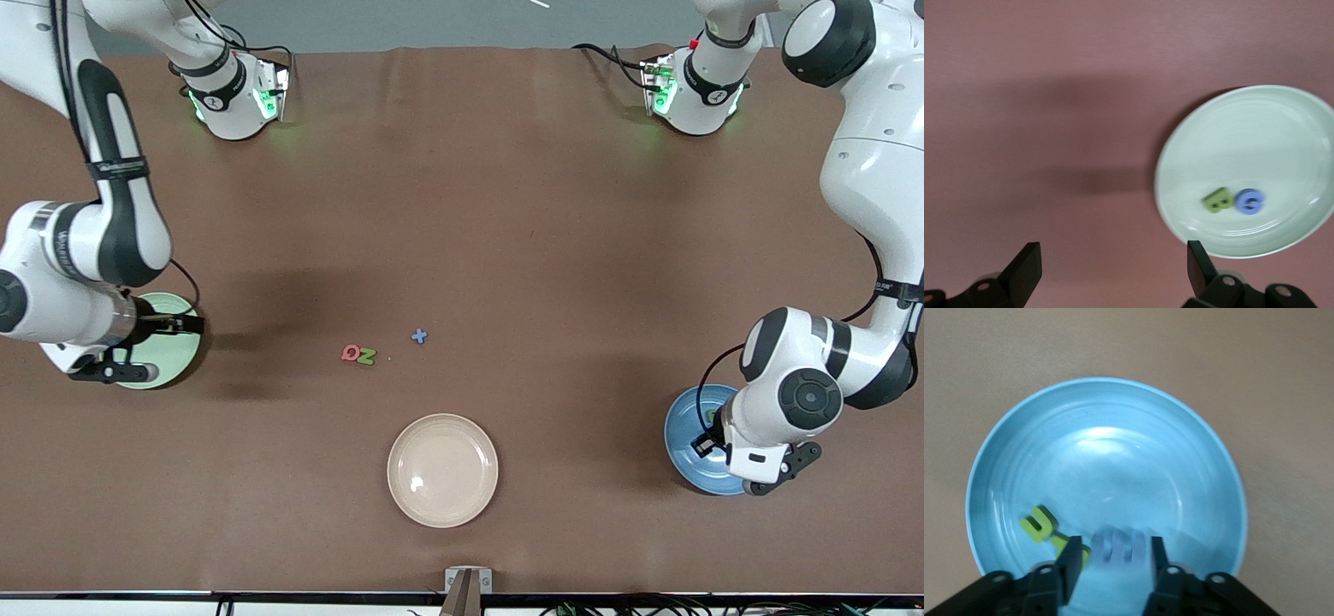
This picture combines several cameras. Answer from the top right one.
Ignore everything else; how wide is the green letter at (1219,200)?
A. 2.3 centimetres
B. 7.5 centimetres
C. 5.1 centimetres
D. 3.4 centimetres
A.
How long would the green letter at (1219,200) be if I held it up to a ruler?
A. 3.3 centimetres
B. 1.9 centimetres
A.
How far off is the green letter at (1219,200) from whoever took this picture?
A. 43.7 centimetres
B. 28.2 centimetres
B.
